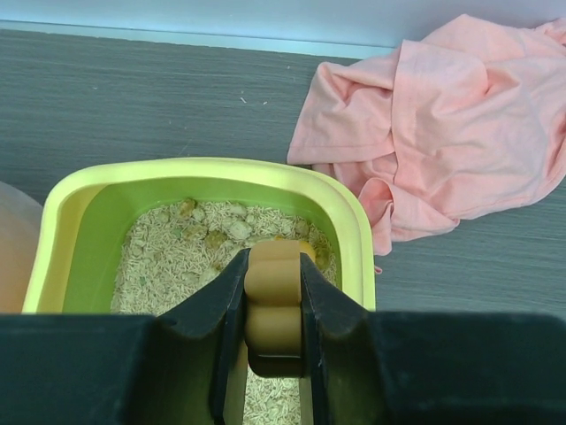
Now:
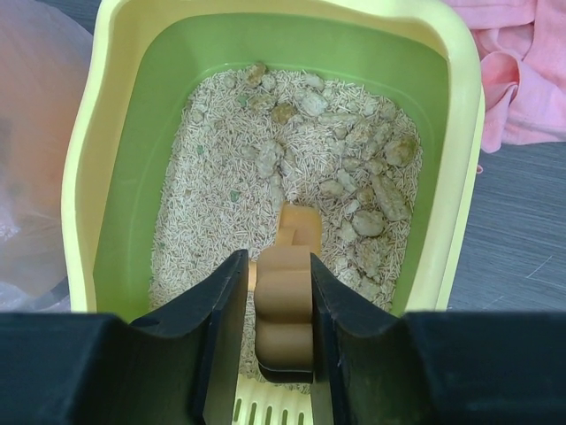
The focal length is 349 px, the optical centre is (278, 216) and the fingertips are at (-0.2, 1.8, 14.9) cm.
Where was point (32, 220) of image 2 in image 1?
out of view
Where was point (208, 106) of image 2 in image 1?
[146, 241]
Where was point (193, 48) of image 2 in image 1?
[128, 195]
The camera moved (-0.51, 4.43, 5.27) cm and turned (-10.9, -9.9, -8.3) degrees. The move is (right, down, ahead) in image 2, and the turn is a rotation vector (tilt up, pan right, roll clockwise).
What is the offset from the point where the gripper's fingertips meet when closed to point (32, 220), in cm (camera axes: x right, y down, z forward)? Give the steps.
In image 1: out of view, so can't triangulate
Depth by eye: about 23.3 cm
Right of the camera: about -16.7 cm
Down from the camera: about 0.2 cm
Offset = (right, down, depth) - fingertips = (-16.7, 0.2, 23.3) - (-0.2, 1.8, 14.9) = (-16.5, -1.6, 8.4) cm
Between the fingers? no
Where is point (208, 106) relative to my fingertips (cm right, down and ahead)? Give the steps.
In image 1: (146, 241)
Lens distortion: small
Without the rotation = (146, 241) rotated by (10.9, 9.9, 8.3) degrees = (213, 160)
Parallax in y = 160 - 106 = 54 px
Pixels from centre = 160 - 216 = -56 px
Depth = (focal length * move down - pixels from centre * move ahead) / parallax = (349 * 4.43 - (-56) * 5.27) / 54 = (1546.07 - (-295.12)) / 54 = 1841.19 / 54 = 34.1 cm
Right of the camera = (x - centre x) * depth / focal length = (208 - 278) * 34.1 / 349 = -6.8 cm
Down from the camera = (y - centre y) * depth / focal length = (106 - 216) * 34.1 / 349 = -10.7 cm
Offset = (right, down, depth) - fingertips = (-6.8, -10.7, 34.1) - (-0.2, 1.8, 14.9) = (-6.6, -12.5, 19.2) cm
Between the fingers? no
